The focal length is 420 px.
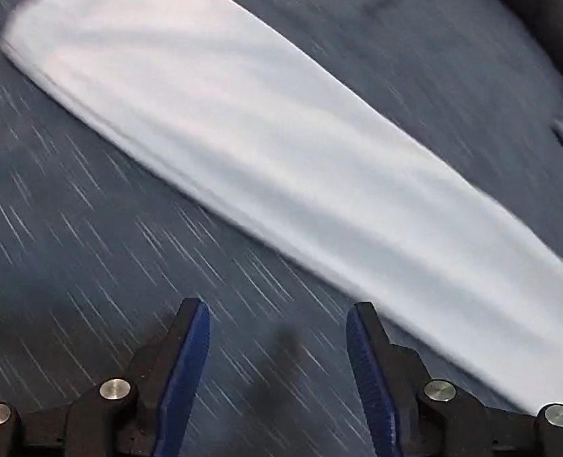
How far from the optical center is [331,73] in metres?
0.233

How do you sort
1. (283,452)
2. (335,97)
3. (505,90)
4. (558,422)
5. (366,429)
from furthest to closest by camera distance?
1. (505,90)
2. (335,97)
3. (366,429)
4. (283,452)
5. (558,422)

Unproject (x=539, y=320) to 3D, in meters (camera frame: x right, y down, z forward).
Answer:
(0.182, 0.068, 0.251)

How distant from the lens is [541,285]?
0.860 feet

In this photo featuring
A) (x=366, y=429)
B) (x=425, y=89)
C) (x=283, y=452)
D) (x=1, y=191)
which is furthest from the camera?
(x=425, y=89)

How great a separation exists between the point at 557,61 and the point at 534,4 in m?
0.114

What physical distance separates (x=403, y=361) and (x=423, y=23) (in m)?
0.360

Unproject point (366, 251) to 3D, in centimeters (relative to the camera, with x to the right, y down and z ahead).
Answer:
(3.9, 1.1, 18.9)

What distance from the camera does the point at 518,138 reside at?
368 millimetres

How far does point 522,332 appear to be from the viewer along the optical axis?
23.7 centimetres

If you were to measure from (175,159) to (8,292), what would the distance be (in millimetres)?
79

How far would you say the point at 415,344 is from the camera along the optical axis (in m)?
0.189

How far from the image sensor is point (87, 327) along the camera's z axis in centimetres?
12.2

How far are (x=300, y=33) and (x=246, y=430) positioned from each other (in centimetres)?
21.4

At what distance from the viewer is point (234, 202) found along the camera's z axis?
162 millimetres

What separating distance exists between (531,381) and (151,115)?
273mm

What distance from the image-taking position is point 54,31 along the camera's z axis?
14.2 cm

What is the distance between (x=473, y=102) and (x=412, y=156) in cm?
16.2

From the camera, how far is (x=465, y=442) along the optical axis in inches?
2.51

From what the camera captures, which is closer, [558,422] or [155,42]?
[558,422]

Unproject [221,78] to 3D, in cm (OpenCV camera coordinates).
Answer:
(-2.7, -6.7, 17.8)

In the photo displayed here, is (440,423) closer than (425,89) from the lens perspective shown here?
Yes

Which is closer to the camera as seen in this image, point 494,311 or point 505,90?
point 494,311
